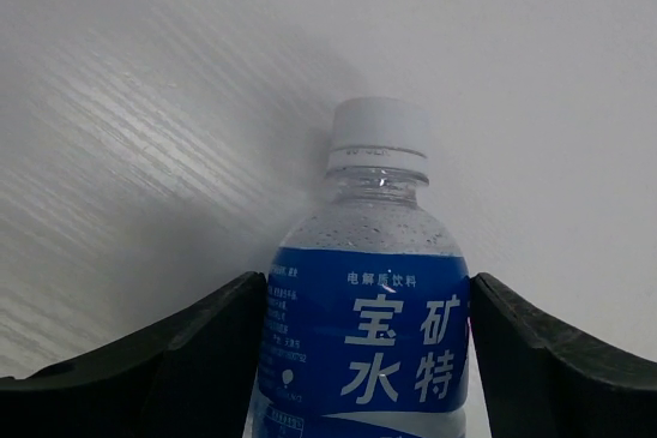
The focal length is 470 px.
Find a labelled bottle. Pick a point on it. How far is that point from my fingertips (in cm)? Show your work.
Where the fingertips would meet: at (368, 283), depth: about 14.9 cm
Labelled bottle: at (361, 420), depth: about 10.8 cm
Ahead = object depth - fingertip depth = 10.8 - 14.9 = -4.1 cm
Right of the fingertips: about 0.0 cm
Down from the fingertips: about 2.7 cm
Distance = sqrt(ahead^2 + right^2 + down^2) = sqrt((-4.1)^2 + 0.0^2 + 2.7^2) = 4.9 cm
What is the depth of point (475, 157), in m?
0.198
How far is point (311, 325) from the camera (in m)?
0.111
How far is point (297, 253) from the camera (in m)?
0.119
